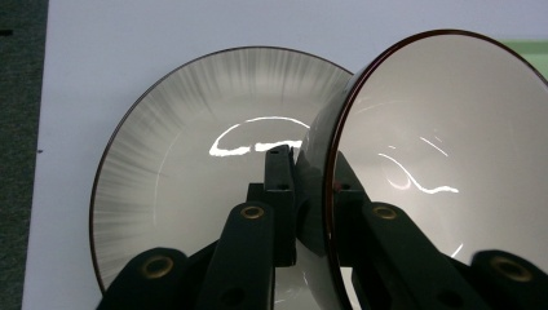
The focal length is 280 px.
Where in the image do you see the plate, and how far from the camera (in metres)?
(181, 160), 0.225 metres

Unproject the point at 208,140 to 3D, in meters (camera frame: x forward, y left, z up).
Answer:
(0.234, 0.054, 0.013)

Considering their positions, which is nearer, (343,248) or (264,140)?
(343,248)

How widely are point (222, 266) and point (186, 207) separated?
6.82 inches

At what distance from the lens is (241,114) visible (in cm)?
24.4

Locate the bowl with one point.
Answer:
(441,147)

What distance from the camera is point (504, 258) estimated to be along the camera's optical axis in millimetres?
63

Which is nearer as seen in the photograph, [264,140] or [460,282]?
[460,282]

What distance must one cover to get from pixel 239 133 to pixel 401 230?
0.613 feet

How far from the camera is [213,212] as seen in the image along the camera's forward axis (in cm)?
22.4

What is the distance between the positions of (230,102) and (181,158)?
6.2 cm

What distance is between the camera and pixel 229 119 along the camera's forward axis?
24.1 centimetres

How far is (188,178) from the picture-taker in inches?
8.82

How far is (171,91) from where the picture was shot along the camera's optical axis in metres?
0.222

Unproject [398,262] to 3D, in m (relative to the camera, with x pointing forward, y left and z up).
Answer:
(0.058, -0.026, -0.022)

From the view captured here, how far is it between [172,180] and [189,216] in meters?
0.031

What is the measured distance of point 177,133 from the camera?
227 millimetres

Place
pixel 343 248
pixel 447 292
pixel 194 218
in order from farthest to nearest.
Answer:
pixel 194 218
pixel 343 248
pixel 447 292

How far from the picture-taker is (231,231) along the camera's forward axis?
6.8 centimetres
